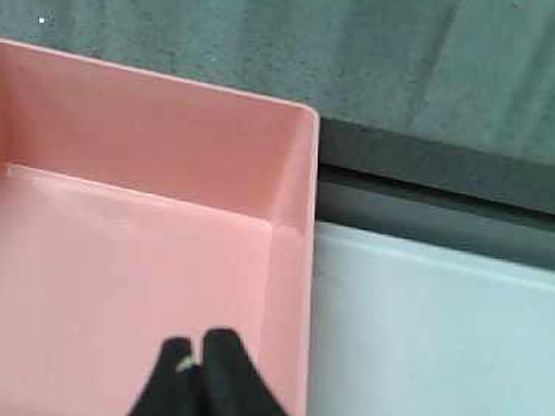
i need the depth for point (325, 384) 46.3 cm
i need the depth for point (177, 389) 9.3 cm
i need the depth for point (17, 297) 44.8 cm
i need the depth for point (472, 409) 47.7 cm
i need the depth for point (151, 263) 50.2 cm
